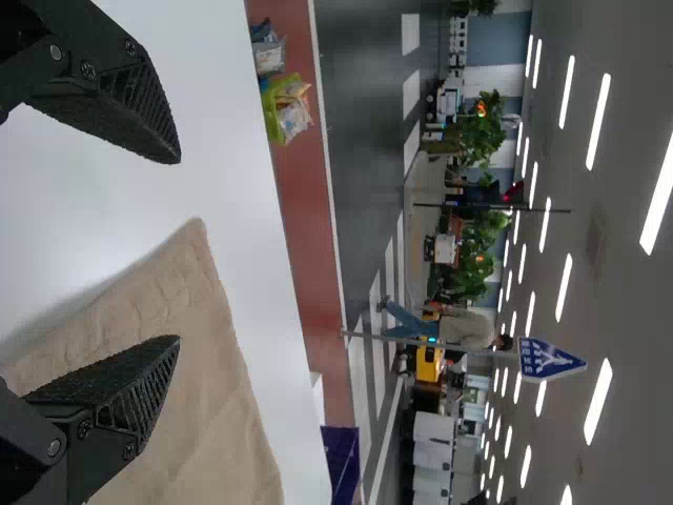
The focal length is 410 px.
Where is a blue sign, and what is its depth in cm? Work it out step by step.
Location: (549, 359)
Endpoints: (519, 359), (583, 359)
Apparent size = 583 - 519 = 64 px
Physical size: about 47.8 cm
Depth = focal length * physical size / apparent size = 410 * 47.8 / 64 = 306.2 cm
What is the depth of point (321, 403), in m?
2.751
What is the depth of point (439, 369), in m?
7.681
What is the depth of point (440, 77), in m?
11.610
